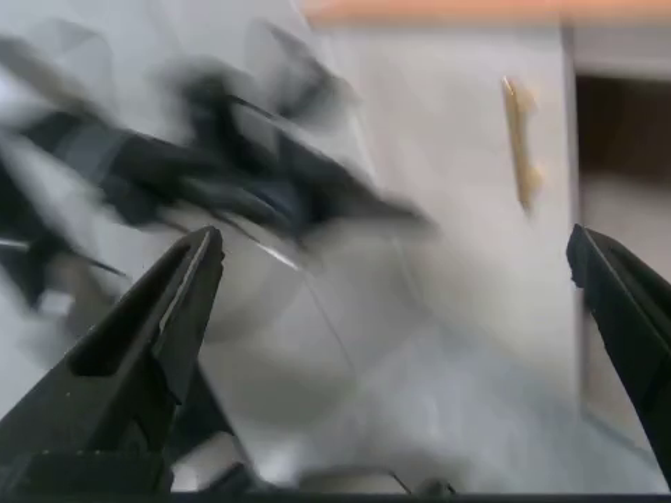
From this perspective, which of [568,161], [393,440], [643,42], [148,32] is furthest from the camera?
[393,440]

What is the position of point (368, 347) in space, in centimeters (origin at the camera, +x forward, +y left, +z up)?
(109.2, -8.1, -23.0)

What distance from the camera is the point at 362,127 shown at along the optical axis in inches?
32.21

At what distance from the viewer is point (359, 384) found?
3.718 ft

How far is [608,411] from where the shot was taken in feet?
2.467

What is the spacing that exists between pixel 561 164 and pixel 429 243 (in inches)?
16.37

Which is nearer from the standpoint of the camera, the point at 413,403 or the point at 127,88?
the point at 127,88

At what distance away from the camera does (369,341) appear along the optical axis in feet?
3.564

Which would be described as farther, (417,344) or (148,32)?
(417,344)

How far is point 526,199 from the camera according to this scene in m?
0.548

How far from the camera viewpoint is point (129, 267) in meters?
0.798

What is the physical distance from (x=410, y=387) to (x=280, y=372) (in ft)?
1.002

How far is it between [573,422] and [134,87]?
3.110 feet

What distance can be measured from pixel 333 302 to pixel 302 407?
0.279 meters

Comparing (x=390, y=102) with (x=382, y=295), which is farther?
(x=382, y=295)

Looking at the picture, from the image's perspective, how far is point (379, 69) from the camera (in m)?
0.648

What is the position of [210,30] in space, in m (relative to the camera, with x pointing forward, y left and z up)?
(0.684, 0.184, 0.328)

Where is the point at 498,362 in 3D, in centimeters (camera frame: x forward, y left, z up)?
(98.5, -36.1, -24.6)

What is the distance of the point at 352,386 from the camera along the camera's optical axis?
112.2 cm

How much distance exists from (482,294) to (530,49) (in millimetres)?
493

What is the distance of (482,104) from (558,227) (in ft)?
0.571

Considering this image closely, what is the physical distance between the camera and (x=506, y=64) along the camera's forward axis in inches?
17.83

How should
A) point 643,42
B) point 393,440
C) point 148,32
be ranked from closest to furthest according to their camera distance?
point 643,42 < point 148,32 < point 393,440
